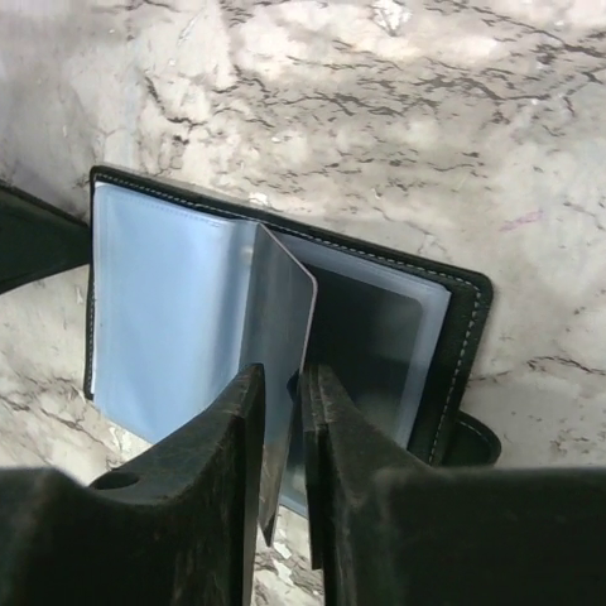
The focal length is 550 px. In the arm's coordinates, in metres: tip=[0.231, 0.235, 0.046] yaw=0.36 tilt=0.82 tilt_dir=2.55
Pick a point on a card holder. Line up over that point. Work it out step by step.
Card holder: at (219, 277)
Going straight down, the gripper lands at: (335, 347)
Offset right in the picture ~ -0.041 m
Offset up in the picture ~ 0.020 m
Picture right, in the arm's axes = (cos(yaw), sin(yaw)) = (cos(0.36), sin(0.36)) = (0.936, 0.352)
Picture up, in the arm's axes = (-sin(yaw), cos(yaw)) = (-0.352, 0.936)
Move = offset right * picture right + offset up * picture up = -0.041 * (0.936, 0.352) + 0.020 * (-0.352, 0.936) = (-0.045, 0.004) m
Target = tip + move = (0.231, 0.235) + (-0.045, 0.004) = (0.186, 0.239) m
Distance to move = sqrt((-0.045)**2 + 0.004**2) = 0.045 m
Already lined up (within 0.02 m)? 0.045 >= 0.02, so no
